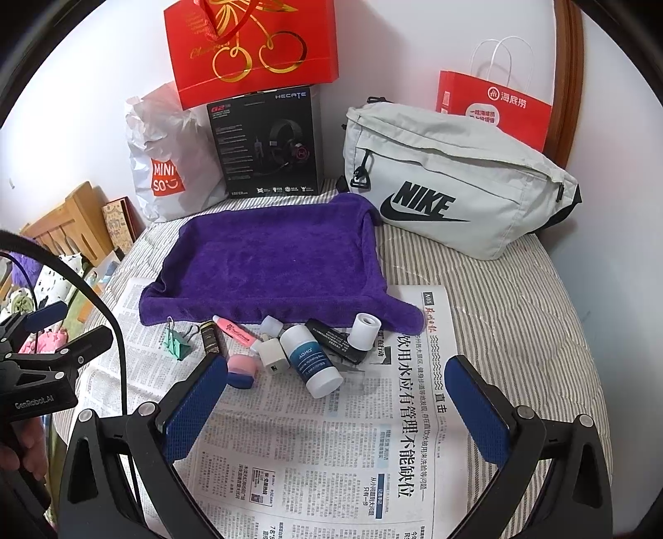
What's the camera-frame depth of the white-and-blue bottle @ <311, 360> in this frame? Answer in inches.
9.4 in
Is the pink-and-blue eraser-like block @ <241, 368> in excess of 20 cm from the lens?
yes
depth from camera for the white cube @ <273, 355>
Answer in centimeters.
25.4 cm
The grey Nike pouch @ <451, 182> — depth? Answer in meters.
0.324 m
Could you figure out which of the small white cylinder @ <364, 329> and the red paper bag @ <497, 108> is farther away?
the red paper bag
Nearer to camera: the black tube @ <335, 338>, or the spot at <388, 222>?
the black tube @ <335, 338>
